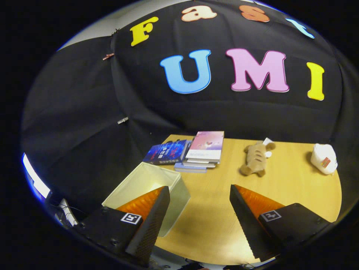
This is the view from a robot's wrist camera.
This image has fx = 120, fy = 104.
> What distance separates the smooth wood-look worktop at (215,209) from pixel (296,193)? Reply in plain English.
Roughly 348 mm in a straight line.
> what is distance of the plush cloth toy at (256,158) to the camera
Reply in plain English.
About 463 mm from the camera.
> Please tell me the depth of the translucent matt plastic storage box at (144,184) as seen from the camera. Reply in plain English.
Depth: 495 mm.
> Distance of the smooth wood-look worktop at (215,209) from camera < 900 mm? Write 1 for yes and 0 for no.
1
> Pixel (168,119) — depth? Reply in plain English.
The camera is 984 mm from pixel (168,119).
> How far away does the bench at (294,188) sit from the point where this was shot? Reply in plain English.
Somewhere near 289 mm.
